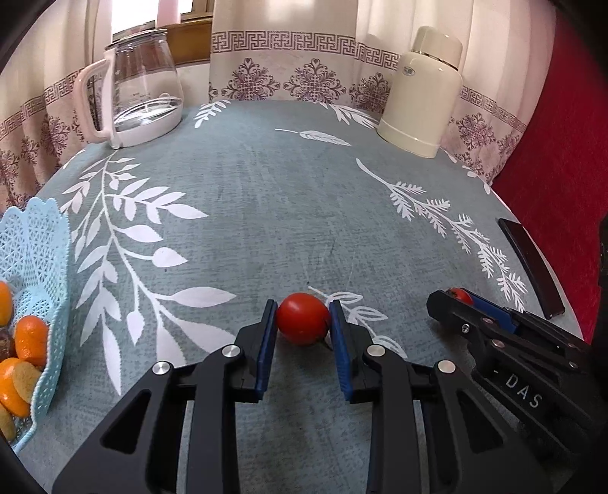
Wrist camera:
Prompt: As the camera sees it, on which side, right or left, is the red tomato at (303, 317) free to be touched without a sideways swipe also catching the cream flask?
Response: left

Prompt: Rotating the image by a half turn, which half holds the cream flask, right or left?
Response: left

